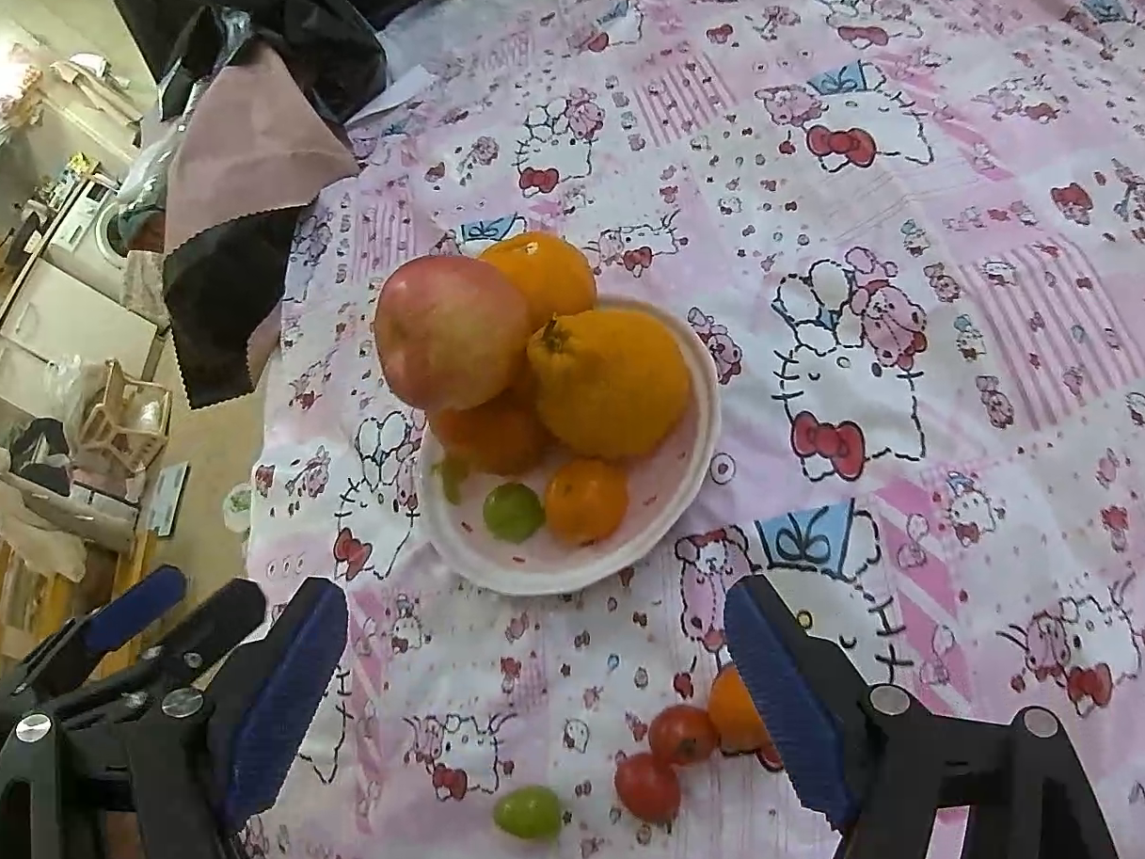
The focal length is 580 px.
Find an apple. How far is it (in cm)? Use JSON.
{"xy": [451, 321], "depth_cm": 26.0}
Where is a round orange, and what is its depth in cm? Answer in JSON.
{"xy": [743, 733], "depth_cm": 21.1}
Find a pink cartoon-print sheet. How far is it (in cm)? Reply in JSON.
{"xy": [946, 125], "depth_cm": 27.9}
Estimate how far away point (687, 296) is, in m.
0.353
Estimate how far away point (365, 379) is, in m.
0.486
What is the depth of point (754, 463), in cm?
29.3
